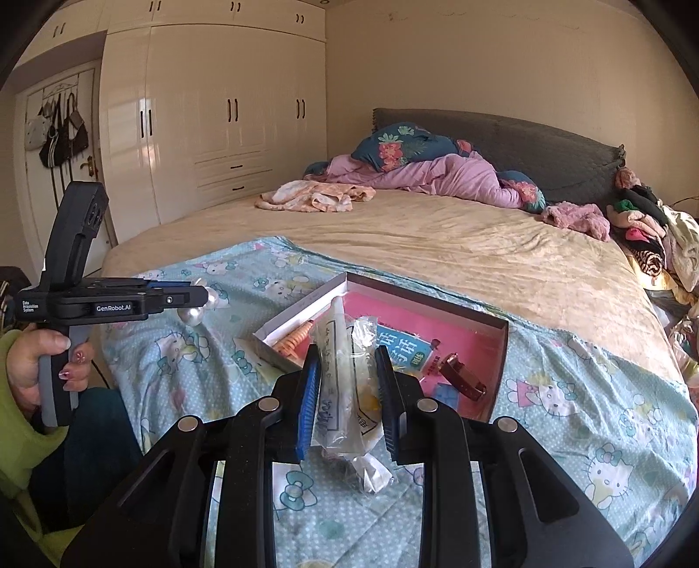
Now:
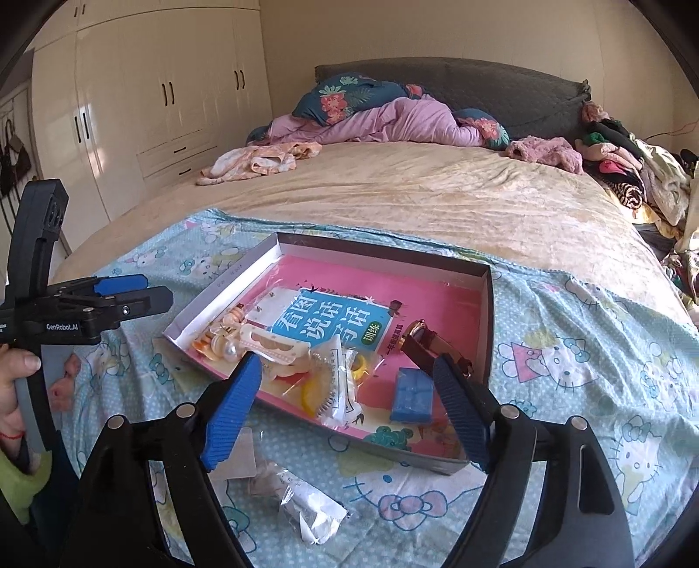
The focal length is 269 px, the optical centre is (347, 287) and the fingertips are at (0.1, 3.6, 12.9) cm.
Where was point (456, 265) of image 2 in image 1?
[483, 318]
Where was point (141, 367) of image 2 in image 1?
[227, 358]
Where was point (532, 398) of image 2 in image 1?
[526, 418]
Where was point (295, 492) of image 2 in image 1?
[360, 455]
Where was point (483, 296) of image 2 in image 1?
[500, 343]
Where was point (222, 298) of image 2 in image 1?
[300, 316]
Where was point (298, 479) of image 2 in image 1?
[362, 448]
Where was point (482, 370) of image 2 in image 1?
[492, 394]
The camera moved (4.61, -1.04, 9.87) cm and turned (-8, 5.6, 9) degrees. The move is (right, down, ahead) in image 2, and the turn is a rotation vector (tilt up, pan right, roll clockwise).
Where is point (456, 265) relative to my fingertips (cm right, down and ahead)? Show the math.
Match in image 1: (483, 318)
Lens distortion: too large to triangulate
Depth by eye: about 30.1 cm
Right of the camera: about 13.0 cm
Down from the camera: about -2.5 cm
From the fingertips = (right, down, depth) - fingertips = (13.0, -2.5, 30.1) - (0.1, 3.6, 12.9) = (12.9, -6.1, 17.2) cm
Between the fingers? no
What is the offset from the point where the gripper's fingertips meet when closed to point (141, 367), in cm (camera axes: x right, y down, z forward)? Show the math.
Match in image 1: (227, 358)
Lens distortion: too large to triangulate
Depth by eye: about 21.8 cm
Right of the camera: about -22.3 cm
Down from the camera: about 8.7 cm
From the fingertips = (right, down, depth) - fingertips = (-22.3, 8.7, 21.8) - (0.1, 3.6, 12.9) = (-22.4, 5.1, 8.9) cm
Between the fingers? no
